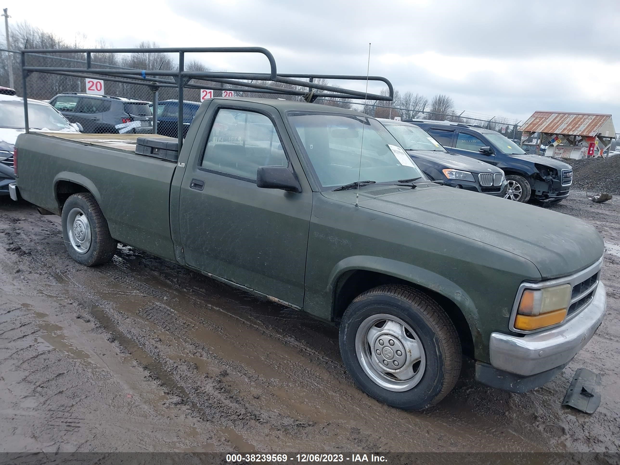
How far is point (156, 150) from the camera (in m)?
4.312
